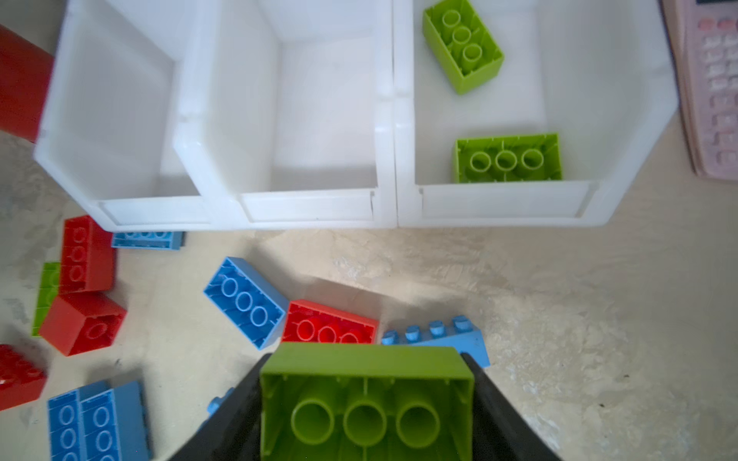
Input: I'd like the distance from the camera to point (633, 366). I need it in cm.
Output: 16.2 centimetres
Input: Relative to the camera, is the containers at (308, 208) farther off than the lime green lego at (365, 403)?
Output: yes
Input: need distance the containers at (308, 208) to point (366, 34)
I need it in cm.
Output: 16.2 centimetres
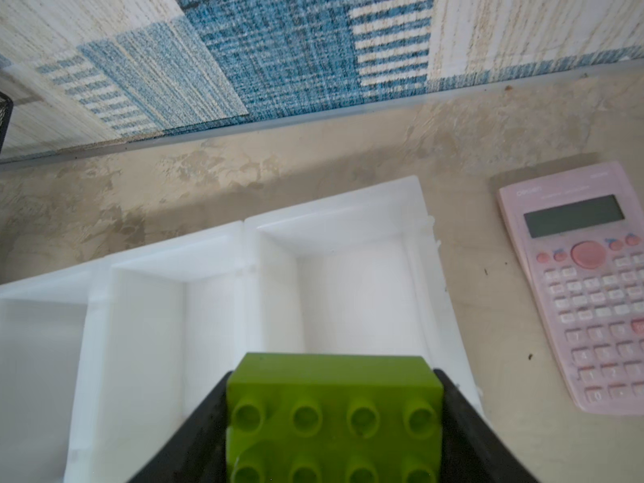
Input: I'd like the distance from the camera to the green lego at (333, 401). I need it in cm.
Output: 6.5 centimetres
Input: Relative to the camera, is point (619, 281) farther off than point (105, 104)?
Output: no
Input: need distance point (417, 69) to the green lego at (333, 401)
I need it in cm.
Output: 30.3 centimetres
